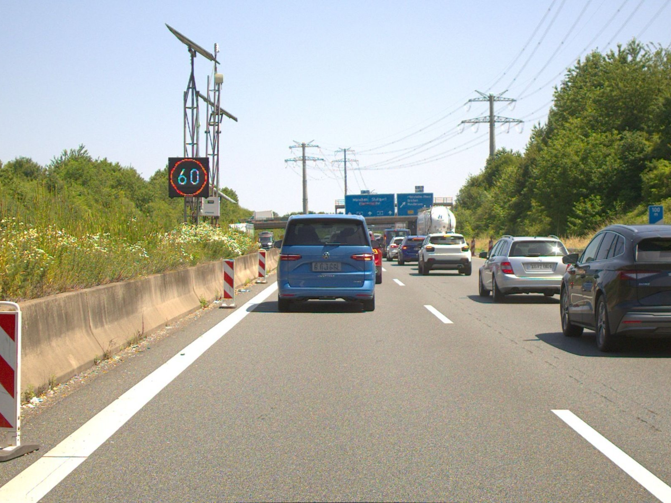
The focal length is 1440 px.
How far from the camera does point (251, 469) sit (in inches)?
363

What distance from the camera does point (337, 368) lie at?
623 inches

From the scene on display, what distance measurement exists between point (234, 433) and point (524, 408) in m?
2.77

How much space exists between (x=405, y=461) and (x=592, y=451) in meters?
1.39

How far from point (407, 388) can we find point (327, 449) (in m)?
3.97

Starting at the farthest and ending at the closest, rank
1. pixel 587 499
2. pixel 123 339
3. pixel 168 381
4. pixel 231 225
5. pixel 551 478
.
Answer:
pixel 231 225 > pixel 123 339 > pixel 168 381 > pixel 551 478 > pixel 587 499

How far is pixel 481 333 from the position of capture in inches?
832

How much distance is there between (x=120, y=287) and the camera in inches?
726

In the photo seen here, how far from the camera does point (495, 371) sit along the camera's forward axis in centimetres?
1560

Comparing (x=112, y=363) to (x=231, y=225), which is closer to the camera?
(x=112, y=363)

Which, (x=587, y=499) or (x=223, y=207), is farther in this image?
(x=223, y=207)

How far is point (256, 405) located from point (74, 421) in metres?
1.77

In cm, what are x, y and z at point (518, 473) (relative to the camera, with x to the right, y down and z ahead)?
(115, 138, 903)

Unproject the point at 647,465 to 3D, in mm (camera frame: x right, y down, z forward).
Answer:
(2054, 1396, 9459)

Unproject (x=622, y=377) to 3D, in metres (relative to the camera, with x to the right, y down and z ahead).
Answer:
(2.99, 1.30, 14.95)

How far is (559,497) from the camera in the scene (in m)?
8.14

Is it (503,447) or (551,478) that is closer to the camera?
(551,478)

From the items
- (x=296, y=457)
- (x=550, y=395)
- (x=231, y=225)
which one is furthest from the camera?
(x=231, y=225)

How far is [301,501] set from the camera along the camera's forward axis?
808 cm

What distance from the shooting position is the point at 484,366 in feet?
52.9

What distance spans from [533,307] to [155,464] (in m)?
19.4

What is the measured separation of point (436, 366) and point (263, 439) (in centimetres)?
603

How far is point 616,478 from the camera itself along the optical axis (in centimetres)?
888
